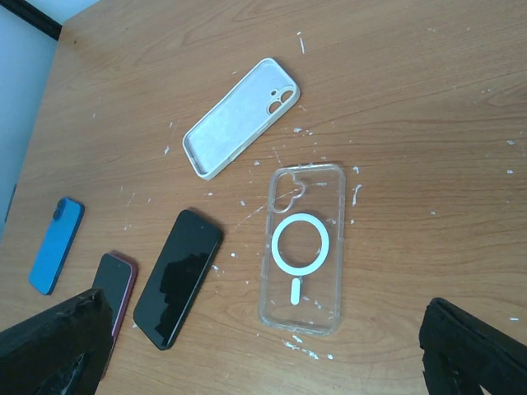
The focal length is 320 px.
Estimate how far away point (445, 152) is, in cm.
26.0
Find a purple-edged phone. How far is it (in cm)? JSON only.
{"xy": [116, 275], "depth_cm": 40.7}
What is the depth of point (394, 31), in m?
0.312
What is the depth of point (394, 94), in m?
0.295
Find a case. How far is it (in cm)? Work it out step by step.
Pixel: (305, 228)
Edge pixels: (298, 331), (305, 167)
Apparent size = √((305 - 298)² + (331 - 167)²) = 164 px
Real size ≈ 15.3 cm
Distance from the camera = focal length · real size / apparent size = 320 · 15.3 / 164 = 29.9 cm
